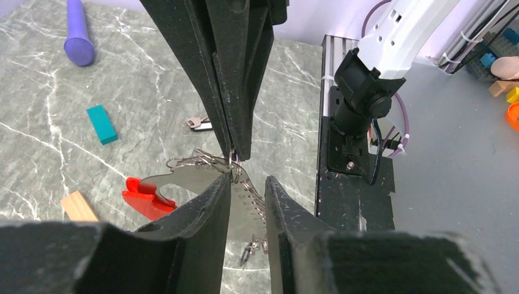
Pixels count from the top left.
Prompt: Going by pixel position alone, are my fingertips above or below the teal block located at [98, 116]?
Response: below

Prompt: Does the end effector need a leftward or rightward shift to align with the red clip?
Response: left

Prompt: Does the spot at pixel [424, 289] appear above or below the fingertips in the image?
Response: below

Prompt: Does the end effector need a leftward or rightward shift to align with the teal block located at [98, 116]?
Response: left

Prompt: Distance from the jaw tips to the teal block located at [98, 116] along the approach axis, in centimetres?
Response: 23.2 centimetres

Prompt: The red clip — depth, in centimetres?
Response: 19.0 centimetres

